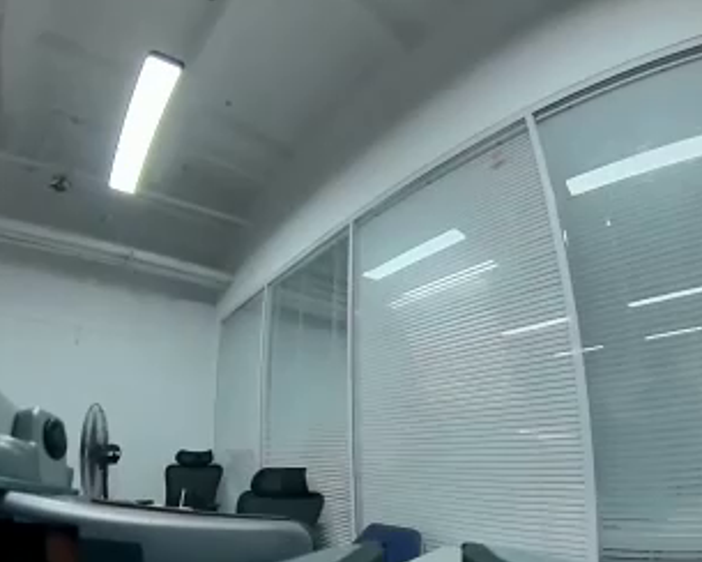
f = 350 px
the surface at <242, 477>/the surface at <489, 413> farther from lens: surface at <242, 477>
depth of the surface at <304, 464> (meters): 1.80
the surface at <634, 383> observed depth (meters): 0.70
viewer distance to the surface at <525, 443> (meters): 0.88
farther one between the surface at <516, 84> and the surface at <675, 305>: surface at <516, 84>
